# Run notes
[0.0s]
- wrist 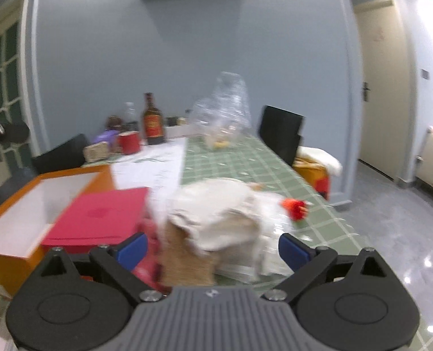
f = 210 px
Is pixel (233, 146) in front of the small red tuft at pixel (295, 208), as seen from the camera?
no

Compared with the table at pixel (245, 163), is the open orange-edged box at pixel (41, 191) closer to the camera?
yes

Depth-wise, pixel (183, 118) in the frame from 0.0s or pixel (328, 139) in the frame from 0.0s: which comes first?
pixel (183, 118) in the frame from 0.0s

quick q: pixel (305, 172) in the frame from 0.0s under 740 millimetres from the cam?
no

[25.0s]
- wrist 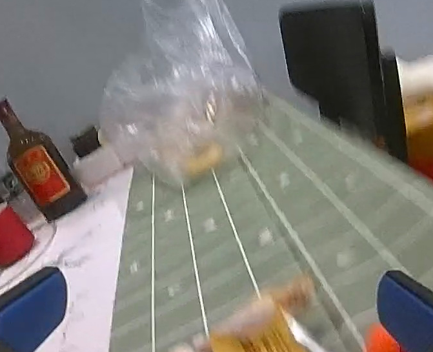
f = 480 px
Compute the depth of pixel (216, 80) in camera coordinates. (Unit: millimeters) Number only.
664

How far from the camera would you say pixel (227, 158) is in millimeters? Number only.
679

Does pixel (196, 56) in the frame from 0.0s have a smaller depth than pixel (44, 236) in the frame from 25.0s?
no

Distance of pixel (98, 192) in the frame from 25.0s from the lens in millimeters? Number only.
920

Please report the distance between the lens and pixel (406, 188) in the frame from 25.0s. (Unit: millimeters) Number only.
380

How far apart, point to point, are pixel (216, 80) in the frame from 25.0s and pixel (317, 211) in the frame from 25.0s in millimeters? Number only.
295

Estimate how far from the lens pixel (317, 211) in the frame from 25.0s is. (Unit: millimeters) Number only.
438

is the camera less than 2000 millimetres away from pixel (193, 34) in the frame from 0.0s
yes

